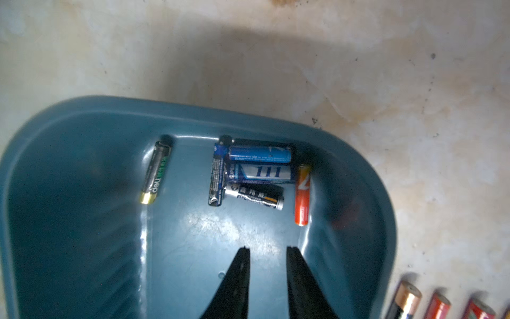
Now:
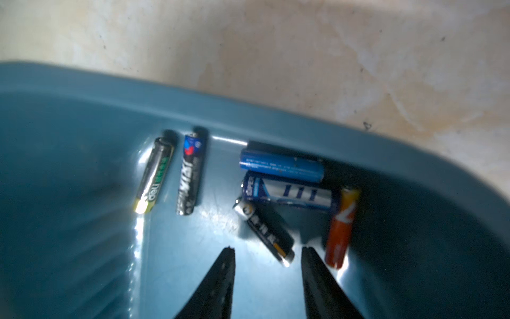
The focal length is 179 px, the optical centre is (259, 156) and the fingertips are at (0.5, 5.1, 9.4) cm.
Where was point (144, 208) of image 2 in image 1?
[148, 200]
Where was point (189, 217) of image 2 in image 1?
[186, 203]
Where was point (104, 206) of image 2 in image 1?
[115, 201]
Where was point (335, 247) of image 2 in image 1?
[300, 209]
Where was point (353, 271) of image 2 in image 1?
[314, 225]
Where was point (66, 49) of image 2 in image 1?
[70, 74]
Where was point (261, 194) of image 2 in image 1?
[240, 176]
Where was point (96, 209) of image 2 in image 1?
[112, 202]
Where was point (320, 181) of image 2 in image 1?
[288, 162]
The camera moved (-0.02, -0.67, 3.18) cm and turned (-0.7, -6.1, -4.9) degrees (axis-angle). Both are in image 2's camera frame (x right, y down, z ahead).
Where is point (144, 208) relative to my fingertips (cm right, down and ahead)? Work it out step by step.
Same point in image 1: (148, 200)
Lens distortion: small
Without the rotation = (148, 200) rotated by (0.7, 6.1, 4.9) degrees = (170, 187)
Parallax in x = 170 - 144 = 26 px
Pixels from centre = 170 - 259 = -89 px
Depth = (focal length * move right - pixels from centre * move ahead) / parallax = (179 * (-0.02) - (-89) * 3.18) / 26 = (-3.58 - (-283.02)) / 26 = 279.44 / 26 = 10.7 cm
Right of the camera ≈ -6.9 cm
Down from the camera ≈ 2.9 cm
From the fingertips = (right, down, depth) - fingertips = (-6.9, 2.9, 10.7) - (0.5, 5.1, 9.4) = (-7.4, -2.2, 1.3) cm
Between the fingers? no
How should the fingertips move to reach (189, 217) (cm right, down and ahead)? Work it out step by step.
Same point in image 1: (186, 203)
Lens distortion: small
Without the rotation = (186, 203) rotated by (0.7, 6.1, 4.9) degrees = (204, 194)
Parallax in y = 194 - 217 = -23 px
Pixels from centre = 194 - 156 = 38 px
Depth = (focal length * move down - pixels from centre * move ahead) / parallax = (179 * (-0.67) - 38 * 3.18) / (-23) = (-119.93 - 120.84) / (-23) = -240.77 / (-23) = 10.5 cm
Right of the camera ≈ -4.1 cm
Down from the camera ≈ 3.3 cm
From the fingertips = (right, down, depth) - fingertips = (-4.1, 3.3, 10.5) - (0.5, 5.1, 9.4) = (-4.6, -1.8, 1.1) cm
Between the fingers? no
